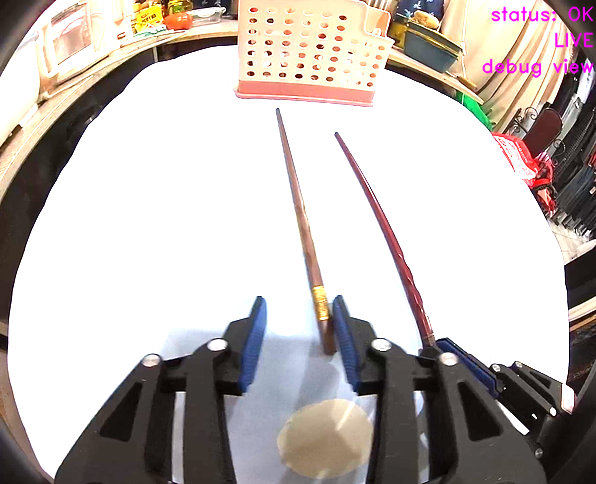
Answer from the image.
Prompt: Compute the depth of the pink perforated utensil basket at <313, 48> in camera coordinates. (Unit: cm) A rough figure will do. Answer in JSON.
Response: {"value_cm": 19}

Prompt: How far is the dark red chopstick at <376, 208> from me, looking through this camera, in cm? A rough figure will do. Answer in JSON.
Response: {"value_cm": 17}

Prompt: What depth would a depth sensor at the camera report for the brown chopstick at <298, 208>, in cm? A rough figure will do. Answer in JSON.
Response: {"value_cm": 16}

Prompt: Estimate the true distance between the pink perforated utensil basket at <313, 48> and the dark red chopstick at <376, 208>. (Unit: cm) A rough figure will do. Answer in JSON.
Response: {"value_cm": 19}

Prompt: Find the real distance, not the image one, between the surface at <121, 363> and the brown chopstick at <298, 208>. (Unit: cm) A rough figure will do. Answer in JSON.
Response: {"value_cm": 16}

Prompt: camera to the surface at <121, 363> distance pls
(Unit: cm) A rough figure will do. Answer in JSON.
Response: {"value_cm": 9}

